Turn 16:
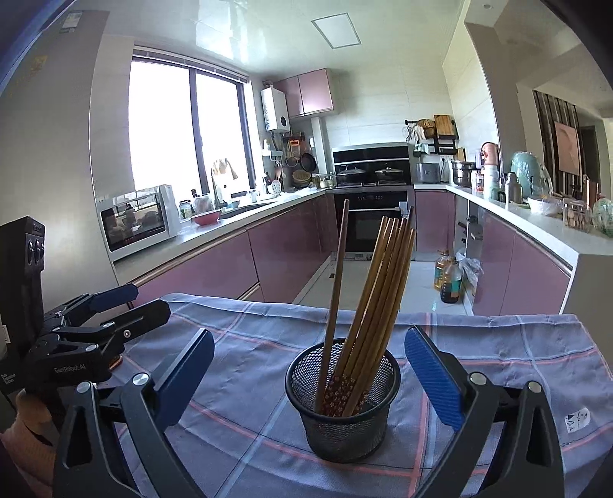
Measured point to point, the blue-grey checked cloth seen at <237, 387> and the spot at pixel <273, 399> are 6cm apart.
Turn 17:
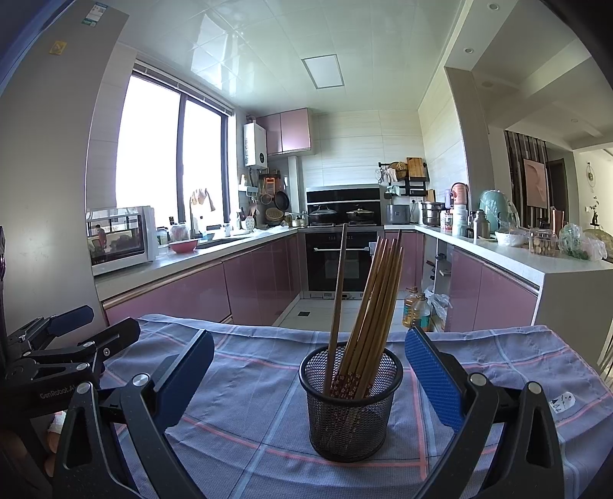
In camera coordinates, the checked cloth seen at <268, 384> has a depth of 30cm.
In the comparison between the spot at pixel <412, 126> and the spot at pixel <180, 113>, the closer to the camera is the spot at pixel <180, 113>.
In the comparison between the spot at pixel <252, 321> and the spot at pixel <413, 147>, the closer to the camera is the spot at pixel <252, 321>.
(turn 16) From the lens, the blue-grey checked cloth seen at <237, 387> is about 28cm away.
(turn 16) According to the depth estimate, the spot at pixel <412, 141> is 226cm from the camera.
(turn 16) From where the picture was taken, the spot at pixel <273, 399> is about 26cm away.
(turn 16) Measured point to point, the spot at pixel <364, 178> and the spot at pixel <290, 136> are 109cm apart.
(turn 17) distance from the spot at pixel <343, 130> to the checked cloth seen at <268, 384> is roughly 308cm
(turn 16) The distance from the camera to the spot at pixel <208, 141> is 173cm.
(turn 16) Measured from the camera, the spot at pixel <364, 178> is 241cm away.
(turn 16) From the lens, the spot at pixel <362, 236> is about 243cm away.
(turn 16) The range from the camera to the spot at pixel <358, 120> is 242cm.
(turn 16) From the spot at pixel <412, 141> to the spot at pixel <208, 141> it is 218cm.
